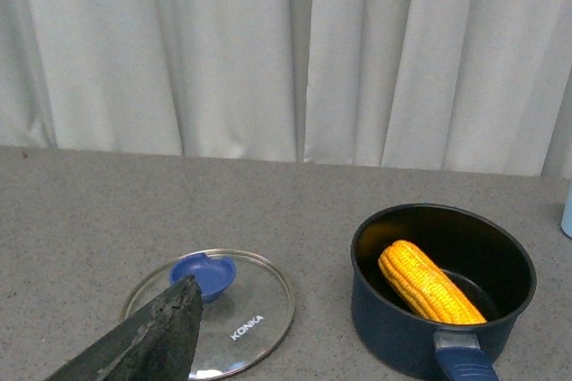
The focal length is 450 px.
Question: Suppose you drive the end effector forward by 40 centimeters. Would you still come up short of the corn? (Y/N)
Answer: N.

Question: How far ahead of the fingertips is the pot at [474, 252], measured along the gripper's pointing direction (cm)?
Answer: 32

Question: fingertips—the lid at [243, 326] distance (cm)?
Answer: 37

Question: Would the gripper have to move left or right to meet the pot?
Answer: right

Question: Lateral shift needed to align the end effector with the corn (cm)?
Answer: right by 7

